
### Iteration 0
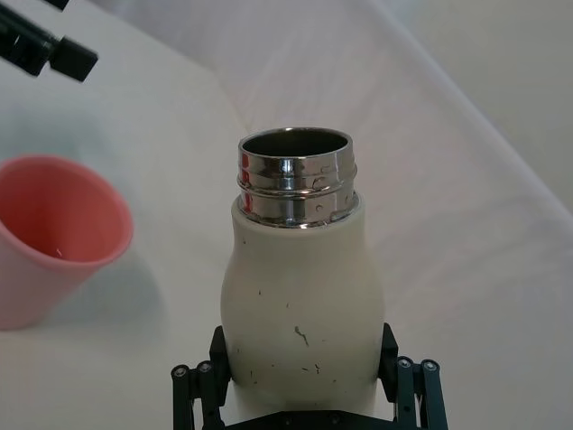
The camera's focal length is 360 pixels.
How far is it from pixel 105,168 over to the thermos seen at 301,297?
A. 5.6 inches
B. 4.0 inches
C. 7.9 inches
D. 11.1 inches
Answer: D.

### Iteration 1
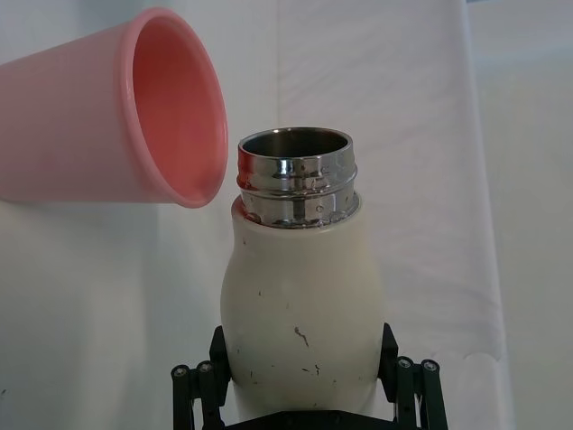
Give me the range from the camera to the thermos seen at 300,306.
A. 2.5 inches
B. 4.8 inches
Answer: B.
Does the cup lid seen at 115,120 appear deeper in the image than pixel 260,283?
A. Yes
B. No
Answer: B.

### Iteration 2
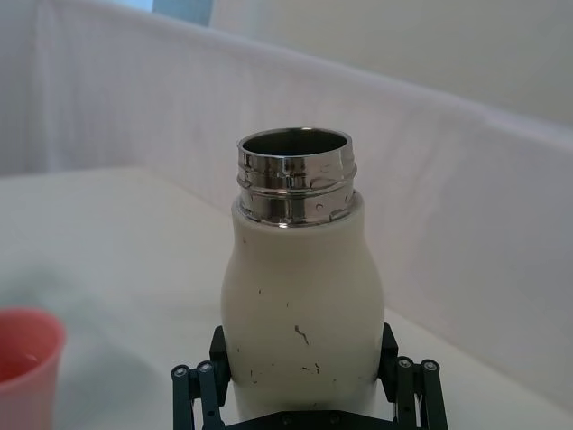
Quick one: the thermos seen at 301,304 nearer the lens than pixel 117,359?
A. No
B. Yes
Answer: B.
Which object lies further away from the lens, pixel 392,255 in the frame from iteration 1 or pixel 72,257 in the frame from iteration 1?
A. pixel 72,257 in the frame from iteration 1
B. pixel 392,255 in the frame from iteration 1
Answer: B.
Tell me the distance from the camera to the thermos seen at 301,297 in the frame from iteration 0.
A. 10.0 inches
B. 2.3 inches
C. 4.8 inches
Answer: C.
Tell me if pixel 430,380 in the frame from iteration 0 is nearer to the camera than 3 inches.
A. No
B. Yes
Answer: A.
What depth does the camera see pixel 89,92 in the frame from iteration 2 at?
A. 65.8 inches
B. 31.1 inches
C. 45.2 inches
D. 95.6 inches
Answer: B.
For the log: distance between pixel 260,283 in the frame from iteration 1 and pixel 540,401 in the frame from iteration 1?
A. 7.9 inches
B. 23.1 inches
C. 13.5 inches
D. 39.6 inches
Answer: B.
